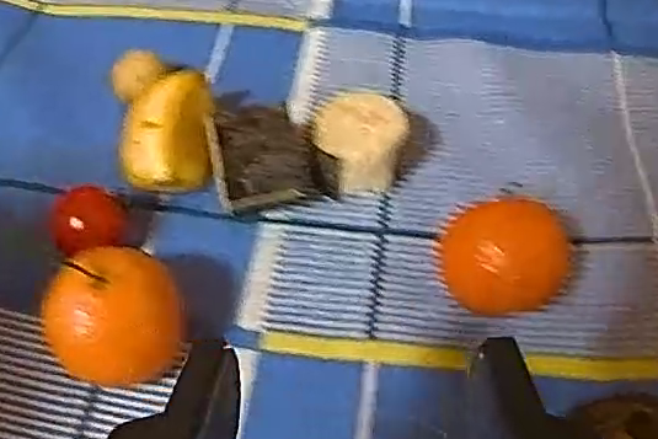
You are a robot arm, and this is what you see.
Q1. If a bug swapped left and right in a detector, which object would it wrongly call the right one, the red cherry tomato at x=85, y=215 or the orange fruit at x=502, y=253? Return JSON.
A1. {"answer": "the red cherry tomato"}

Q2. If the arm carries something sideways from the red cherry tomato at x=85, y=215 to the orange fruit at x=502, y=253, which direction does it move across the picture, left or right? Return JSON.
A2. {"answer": "right"}

